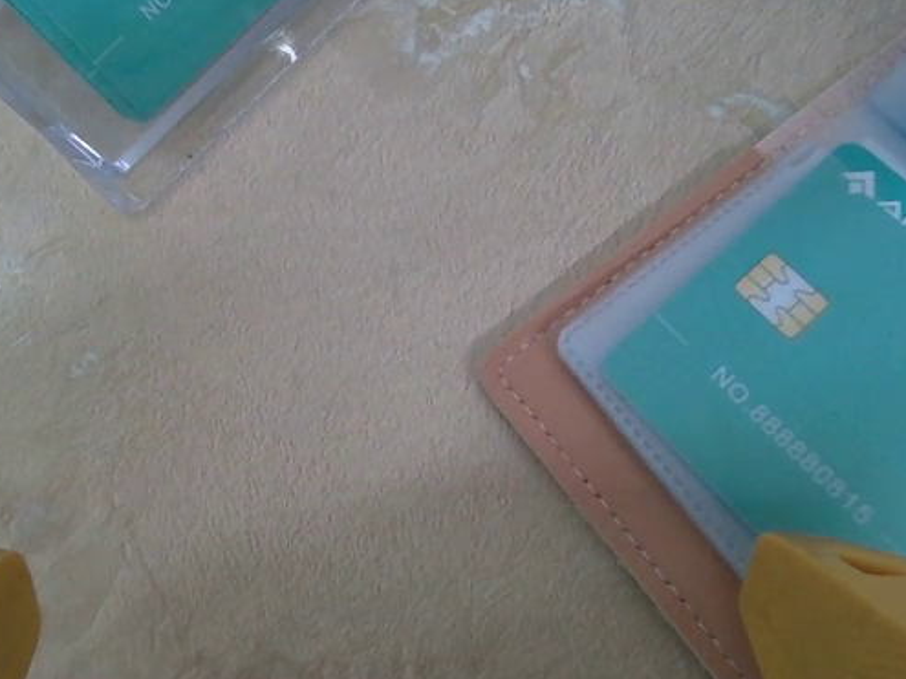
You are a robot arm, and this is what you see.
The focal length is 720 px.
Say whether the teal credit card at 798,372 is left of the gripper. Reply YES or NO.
NO

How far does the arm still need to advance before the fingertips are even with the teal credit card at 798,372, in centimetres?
About 1.9 centimetres along the axis.

